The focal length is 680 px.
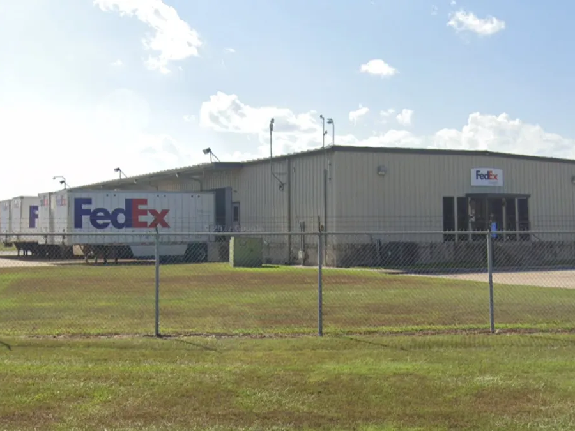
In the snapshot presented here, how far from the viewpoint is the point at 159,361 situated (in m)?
9.07

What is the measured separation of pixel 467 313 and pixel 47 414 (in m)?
8.93

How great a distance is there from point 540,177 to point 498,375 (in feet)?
102

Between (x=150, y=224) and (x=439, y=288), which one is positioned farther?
(x=150, y=224)

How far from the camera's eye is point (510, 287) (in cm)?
1929

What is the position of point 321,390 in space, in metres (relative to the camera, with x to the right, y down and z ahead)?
(0.37, 1.95, 7.52)

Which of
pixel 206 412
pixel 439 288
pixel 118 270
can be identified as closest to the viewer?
pixel 206 412

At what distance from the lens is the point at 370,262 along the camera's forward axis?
31364mm

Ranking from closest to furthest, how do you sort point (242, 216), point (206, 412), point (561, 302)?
point (206, 412)
point (561, 302)
point (242, 216)

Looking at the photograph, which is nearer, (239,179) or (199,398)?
(199,398)

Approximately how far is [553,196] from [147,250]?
22.5 meters

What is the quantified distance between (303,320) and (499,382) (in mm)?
5346

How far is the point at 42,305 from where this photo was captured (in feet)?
49.5

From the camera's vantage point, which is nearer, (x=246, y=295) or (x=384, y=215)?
(x=246, y=295)

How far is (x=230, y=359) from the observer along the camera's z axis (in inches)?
362

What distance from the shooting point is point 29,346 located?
9.99 meters

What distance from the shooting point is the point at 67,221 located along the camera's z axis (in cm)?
3504

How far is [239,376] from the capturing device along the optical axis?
26.7 feet

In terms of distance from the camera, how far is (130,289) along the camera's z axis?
1924 centimetres

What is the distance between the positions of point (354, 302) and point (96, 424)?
31.8ft

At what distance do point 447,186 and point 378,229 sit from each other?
14.7 feet

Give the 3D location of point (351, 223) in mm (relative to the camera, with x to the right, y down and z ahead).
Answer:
(2997, 358, 31530)

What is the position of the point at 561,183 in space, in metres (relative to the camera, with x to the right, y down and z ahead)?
(15.29, -1.78, 37.52)
